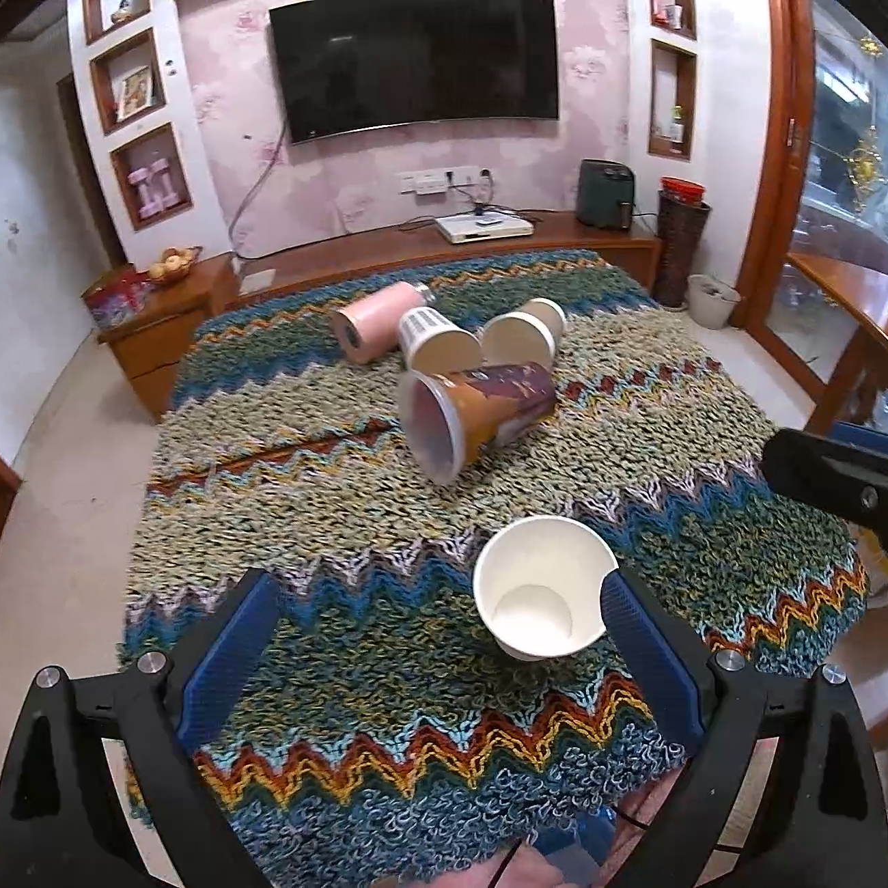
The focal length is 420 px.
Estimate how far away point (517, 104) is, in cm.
123.3
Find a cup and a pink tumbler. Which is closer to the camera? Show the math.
Cup: pixel (451, 414), depth ≈ 28.4 cm
Pink tumbler: pixel (364, 328), depth ≈ 41.5 cm
Comparison: 28.4 < 41.5
Closer to the camera: cup
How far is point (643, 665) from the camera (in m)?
0.08
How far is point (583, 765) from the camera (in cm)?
19.3
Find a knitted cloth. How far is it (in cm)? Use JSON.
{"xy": [383, 741], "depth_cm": 21.7}
